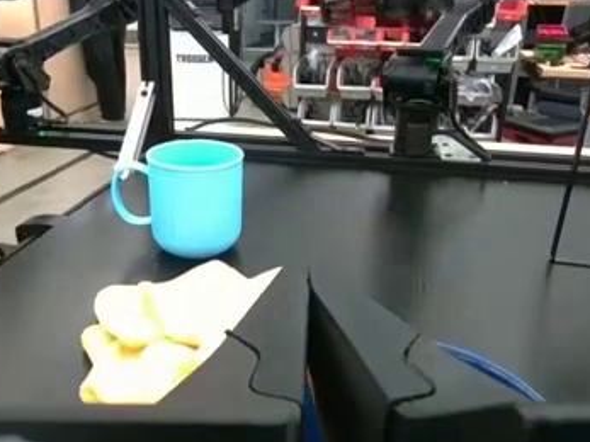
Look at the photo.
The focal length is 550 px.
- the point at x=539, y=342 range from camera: 0.413m
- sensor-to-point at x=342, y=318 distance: 0.082m
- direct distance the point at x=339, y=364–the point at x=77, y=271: 0.451m
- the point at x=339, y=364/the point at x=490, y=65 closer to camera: The point at x=339, y=364
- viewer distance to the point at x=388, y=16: 0.522m
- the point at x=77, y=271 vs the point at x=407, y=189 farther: The point at x=407, y=189
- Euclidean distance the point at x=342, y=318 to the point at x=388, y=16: 0.494m
